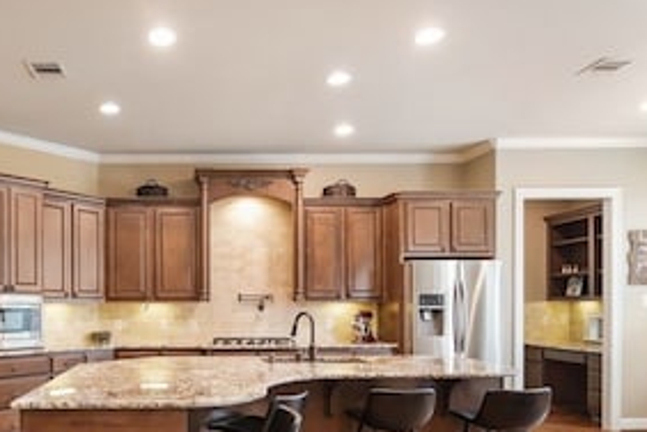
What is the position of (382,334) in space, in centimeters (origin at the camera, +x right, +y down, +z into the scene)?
(56, 125, 727)

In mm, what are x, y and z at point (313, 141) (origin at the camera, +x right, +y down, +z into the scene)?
(-158, -709, 6919)

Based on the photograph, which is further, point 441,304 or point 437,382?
point 441,304

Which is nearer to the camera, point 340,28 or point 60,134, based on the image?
point 340,28

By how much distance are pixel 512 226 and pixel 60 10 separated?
4.96m

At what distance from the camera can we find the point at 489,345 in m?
6.65

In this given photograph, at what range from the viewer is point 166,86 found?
4.93 m

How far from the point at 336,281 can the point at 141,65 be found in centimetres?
341

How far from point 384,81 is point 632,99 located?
2.12 m

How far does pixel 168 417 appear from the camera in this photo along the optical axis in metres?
2.66

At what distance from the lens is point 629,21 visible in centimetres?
442

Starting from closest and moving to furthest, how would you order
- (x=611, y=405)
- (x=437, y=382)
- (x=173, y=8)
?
1. (x=173, y=8)
2. (x=437, y=382)
3. (x=611, y=405)

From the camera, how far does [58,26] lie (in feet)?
12.3

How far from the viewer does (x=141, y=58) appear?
434 centimetres

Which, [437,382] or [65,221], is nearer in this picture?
[437,382]

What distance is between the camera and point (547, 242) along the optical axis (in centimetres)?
926

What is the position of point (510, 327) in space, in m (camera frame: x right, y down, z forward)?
(1.75, 1.12, 7.12)

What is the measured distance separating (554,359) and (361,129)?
386 centimetres

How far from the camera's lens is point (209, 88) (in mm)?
5062

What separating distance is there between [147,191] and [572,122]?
3938 millimetres

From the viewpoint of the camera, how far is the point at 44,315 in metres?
6.12

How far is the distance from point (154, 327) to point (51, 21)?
3981 mm

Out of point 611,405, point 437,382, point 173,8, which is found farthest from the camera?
point 611,405
